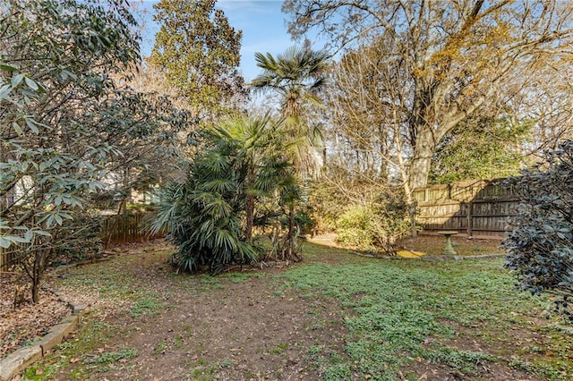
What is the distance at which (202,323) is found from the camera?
335 centimetres

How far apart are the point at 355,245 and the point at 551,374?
6.02m

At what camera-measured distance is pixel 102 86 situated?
2.64m

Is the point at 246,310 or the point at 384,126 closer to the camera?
the point at 246,310

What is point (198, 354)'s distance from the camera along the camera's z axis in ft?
8.82

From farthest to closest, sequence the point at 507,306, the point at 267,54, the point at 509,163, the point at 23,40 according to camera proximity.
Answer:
the point at 509,163 > the point at 267,54 > the point at 507,306 > the point at 23,40

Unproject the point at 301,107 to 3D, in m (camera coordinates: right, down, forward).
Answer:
(0.44, -2.49, 8.64)

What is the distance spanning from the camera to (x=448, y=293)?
3992 mm

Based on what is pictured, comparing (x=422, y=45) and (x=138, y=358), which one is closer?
(x=138, y=358)

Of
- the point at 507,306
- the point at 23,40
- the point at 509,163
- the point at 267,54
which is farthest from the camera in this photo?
the point at 509,163

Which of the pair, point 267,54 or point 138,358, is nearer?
point 138,358

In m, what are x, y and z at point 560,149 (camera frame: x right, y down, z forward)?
(2.13, -0.32, 2.23)

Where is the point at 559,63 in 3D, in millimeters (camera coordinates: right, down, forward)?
(8234, -3827, 8688)

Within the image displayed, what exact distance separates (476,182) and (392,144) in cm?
310

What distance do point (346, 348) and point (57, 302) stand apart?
3.79m

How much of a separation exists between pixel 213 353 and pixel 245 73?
12.9 metres

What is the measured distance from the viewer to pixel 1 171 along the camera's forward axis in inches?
64.0

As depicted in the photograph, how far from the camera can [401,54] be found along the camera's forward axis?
9.39 m

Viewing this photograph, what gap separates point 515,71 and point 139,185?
12.7m

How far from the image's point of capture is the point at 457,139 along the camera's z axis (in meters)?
10.7

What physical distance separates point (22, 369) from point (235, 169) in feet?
13.3

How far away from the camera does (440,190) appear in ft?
32.3

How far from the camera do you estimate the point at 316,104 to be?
27.8 ft
